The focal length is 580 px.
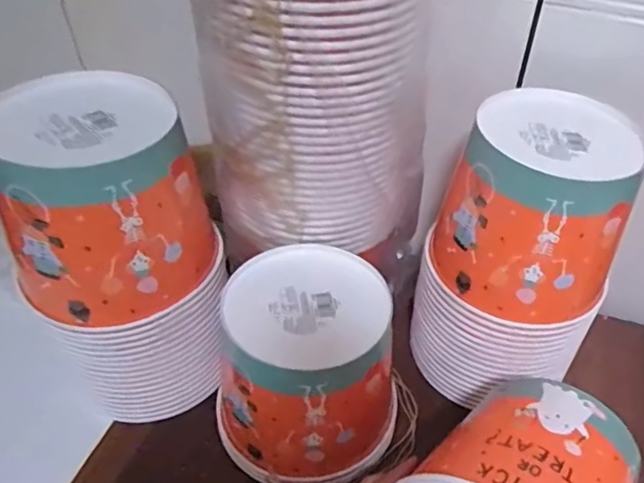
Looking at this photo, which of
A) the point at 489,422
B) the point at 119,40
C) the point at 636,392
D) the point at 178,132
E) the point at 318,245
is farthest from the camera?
the point at 119,40

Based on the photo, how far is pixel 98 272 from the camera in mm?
407

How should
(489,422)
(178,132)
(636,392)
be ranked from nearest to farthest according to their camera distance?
(489,422) → (178,132) → (636,392)

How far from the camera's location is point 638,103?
0.549 metres

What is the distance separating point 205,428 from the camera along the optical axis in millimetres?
521

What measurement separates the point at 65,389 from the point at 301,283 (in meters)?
0.425

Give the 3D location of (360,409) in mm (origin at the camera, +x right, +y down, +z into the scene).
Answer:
(30, 130, 432)

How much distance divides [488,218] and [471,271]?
53 mm

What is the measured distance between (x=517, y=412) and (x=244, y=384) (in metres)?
0.198

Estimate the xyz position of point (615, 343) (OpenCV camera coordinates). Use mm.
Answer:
(326, 113, 608)

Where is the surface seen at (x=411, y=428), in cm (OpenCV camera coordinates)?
(8.3, 17.5, 51.8)

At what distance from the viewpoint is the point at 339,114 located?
0.414m

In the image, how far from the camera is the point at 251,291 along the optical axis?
0.451 metres

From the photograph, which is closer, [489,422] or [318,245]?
[489,422]

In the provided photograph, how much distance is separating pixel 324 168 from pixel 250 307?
4.71 inches

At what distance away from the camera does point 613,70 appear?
21.56 inches

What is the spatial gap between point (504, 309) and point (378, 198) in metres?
0.139

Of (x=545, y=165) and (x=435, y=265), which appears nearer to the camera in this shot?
(x=545, y=165)

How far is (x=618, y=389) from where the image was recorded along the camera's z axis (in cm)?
56.5

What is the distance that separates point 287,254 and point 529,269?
19.3 cm

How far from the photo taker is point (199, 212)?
45.6 cm

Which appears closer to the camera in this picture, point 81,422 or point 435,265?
point 435,265

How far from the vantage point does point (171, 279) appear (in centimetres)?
44.3
